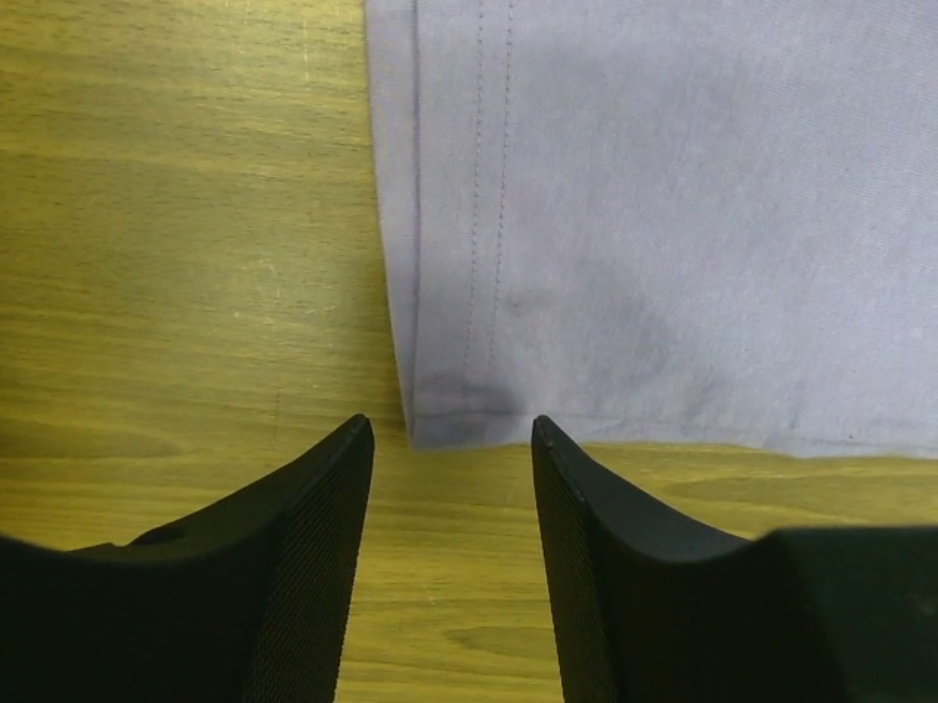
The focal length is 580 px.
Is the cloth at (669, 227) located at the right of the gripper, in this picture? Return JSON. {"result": true}
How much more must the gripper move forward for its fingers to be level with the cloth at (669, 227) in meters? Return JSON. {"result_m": 0.037}
